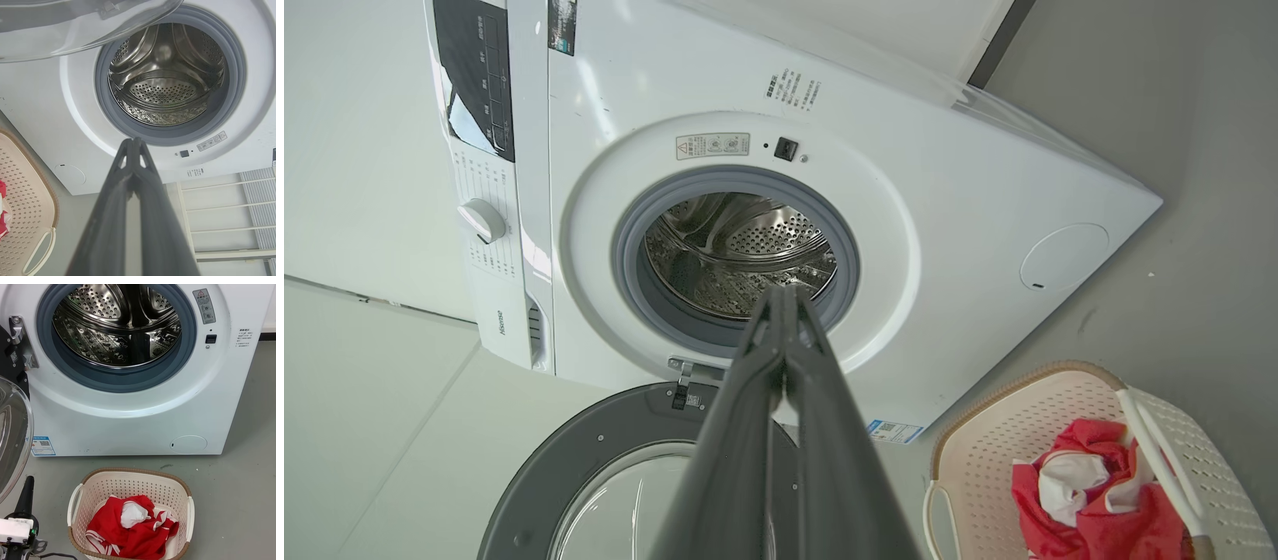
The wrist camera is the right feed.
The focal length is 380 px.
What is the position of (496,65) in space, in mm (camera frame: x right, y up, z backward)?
(-270, 206, -360)

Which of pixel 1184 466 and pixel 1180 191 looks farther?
pixel 1180 191

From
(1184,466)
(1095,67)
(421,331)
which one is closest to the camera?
(1184,466)

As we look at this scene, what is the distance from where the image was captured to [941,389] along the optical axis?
68.5 cm

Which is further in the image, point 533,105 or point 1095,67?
point 1095,67

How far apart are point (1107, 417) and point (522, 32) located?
76.3 centimetres

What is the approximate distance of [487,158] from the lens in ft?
1.393

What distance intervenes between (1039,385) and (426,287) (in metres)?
1.627

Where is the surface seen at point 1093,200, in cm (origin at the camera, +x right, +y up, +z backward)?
(37.7, 9.5, -44.7)

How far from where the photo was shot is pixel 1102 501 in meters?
0.370

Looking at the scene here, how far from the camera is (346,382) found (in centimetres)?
109.3

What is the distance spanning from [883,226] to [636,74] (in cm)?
32.2

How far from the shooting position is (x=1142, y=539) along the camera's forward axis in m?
0.358

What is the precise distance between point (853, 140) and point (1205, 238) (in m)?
0.436

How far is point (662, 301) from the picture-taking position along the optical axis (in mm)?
620

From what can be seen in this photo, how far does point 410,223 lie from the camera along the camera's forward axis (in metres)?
1.052

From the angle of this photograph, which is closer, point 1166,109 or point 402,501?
point 1166,109

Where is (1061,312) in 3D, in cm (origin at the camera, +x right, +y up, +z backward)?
(43.8, -5.2, -58.0)

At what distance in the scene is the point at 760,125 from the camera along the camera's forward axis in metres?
0.407

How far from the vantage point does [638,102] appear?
375mm

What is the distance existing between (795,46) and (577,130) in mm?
235

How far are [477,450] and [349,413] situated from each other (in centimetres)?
38.1

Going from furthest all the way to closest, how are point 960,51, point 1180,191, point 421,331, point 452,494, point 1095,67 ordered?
point 421,331
point 452,494
point 960,51
point 1095,67
point 1180,191
